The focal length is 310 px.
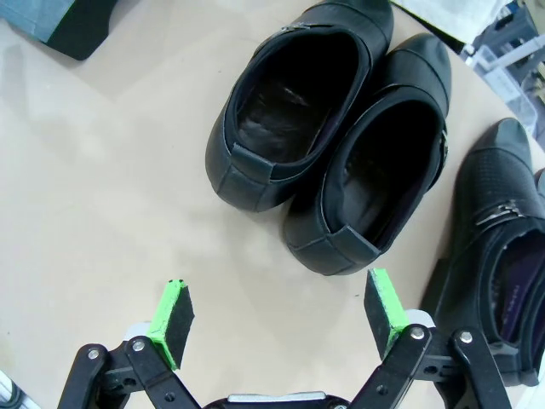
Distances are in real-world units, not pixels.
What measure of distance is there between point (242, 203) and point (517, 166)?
0.279 meters

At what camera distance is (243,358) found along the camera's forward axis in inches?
9.33

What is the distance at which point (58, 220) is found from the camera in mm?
225

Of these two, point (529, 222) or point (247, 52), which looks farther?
point (247, 52)

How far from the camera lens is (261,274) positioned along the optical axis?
0.245 meters

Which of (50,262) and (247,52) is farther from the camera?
(247,52)

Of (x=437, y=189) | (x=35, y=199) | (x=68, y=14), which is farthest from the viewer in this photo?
(x=437, y=189)

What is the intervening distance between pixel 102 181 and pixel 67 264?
0.080m

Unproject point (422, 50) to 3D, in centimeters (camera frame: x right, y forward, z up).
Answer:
(14.4, 24.4, 15.5)

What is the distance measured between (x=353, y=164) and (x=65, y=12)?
0.277m

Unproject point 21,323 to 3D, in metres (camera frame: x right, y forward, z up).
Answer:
(-0.239, 0.210, -0.106)

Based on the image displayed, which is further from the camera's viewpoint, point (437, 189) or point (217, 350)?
point (437, 189)

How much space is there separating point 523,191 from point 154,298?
0.340 meters

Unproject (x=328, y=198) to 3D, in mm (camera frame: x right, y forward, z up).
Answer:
(31, 170, 8)

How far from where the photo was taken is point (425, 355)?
3.12 inches

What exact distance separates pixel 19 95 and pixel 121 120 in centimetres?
14.0

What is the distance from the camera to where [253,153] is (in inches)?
6.09

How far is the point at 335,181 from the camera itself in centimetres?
17.0

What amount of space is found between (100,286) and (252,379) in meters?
0.151

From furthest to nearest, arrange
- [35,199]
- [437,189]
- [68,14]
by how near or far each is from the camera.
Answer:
[437,189], [35,199], [68,14]

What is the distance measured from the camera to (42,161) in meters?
0.227

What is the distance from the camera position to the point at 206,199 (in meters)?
0.245

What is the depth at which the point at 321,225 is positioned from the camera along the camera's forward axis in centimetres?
17.1
